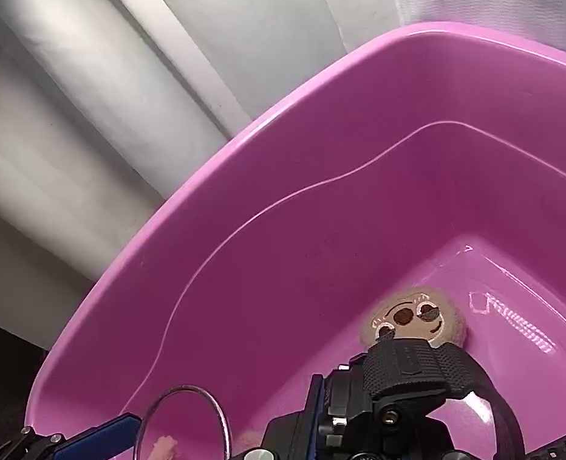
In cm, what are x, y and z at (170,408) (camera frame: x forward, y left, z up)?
(23.7, 8.5, -12.0)

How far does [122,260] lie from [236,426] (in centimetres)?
17.8

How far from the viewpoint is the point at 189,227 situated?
196 millimetres

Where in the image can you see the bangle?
(184, 388)

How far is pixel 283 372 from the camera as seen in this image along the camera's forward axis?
0.283 metres

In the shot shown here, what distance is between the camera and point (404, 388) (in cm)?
8.0

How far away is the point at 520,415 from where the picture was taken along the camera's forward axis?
7.54 inches

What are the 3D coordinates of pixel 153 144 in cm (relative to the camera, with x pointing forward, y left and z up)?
(35.7, 13.1, 8.9)

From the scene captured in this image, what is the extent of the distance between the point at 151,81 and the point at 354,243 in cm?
26.4

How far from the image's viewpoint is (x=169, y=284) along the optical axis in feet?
0.670

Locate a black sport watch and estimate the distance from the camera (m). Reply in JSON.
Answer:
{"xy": [404, 369], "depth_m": 0.086}

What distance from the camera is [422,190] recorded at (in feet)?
0.812

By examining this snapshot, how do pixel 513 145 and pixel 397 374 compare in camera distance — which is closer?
pixel 397 374

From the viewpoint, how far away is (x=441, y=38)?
0.563 ft

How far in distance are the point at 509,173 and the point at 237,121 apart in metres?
0.287

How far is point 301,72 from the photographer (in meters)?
0.393

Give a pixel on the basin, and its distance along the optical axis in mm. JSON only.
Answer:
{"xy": [474, 32], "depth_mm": 156}

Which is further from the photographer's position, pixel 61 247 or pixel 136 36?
pixel 61 247

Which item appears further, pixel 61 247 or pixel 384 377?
pixel 61 247

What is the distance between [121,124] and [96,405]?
24.6 cm
